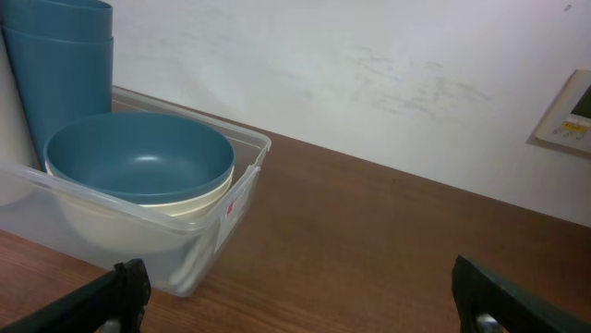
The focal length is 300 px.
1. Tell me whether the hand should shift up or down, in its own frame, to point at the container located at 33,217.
Down.
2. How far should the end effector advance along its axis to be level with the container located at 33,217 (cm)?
About 13.9 centimetres.
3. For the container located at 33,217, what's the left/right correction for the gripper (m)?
0.223 metres to the left.
